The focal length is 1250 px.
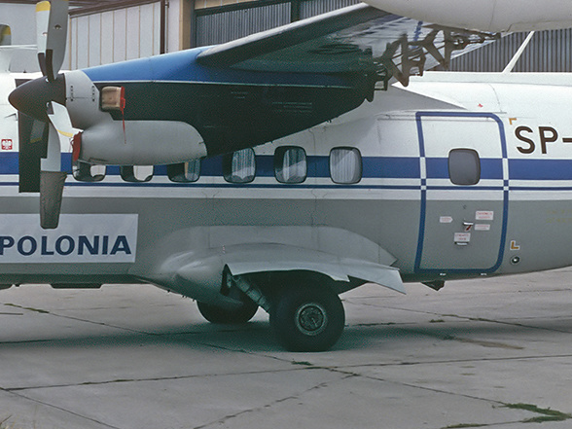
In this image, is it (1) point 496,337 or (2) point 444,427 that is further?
(1) point 496,337

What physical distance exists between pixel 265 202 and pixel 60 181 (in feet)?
8.46

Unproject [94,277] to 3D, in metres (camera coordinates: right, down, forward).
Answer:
(-2.15, 0.71, 14.23)

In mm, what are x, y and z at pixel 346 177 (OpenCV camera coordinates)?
(722, -440, 14757)

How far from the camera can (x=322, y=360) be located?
13.4 m

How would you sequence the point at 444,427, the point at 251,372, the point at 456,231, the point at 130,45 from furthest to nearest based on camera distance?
1. the point at 130,45
2. the point at 456,231
3. the point at 251,372
4. the point at 444,427

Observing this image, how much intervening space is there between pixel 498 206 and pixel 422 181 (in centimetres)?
101

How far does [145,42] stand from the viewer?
44.2 m

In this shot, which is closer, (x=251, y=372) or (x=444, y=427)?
(x=444, y=427)

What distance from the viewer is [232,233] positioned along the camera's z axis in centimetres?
1444

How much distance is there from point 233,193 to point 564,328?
4772 millimetres

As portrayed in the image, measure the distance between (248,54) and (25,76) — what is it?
9.51 feet

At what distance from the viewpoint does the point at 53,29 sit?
12.7 m

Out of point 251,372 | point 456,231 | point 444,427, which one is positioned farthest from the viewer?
point 456,231

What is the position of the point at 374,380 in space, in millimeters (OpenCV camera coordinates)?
(845, 1587, 12005)

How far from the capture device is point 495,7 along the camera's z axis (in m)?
10.3

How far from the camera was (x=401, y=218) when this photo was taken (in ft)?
49.0

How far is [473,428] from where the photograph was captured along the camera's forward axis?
9.71 m

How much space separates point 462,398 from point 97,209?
16.4 feet

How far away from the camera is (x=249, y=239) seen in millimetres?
14459

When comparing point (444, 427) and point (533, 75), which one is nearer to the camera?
point (444, 427)

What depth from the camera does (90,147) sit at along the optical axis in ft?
42.5

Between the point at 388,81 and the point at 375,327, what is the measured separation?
12.1 feet
